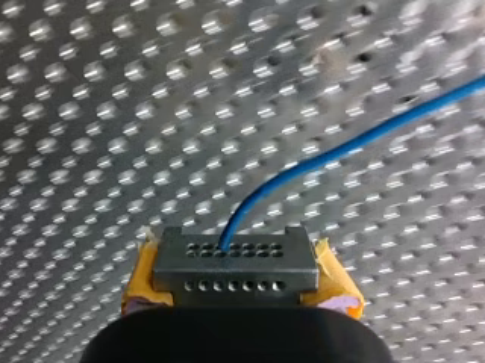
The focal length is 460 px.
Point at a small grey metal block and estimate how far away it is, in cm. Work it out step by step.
Location: (261, 274)
Edge pixels: (153, 266), (316, 266)
Size in pixels = 316 − 153 = 163 px
True size ≈ 4.1 cm
Depth = focal length × true size / size in pixels = 460 × 4.1 / 163 = 11.6 cm
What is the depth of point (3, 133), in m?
0.25
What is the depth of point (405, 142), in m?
0.21
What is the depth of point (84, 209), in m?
0.27
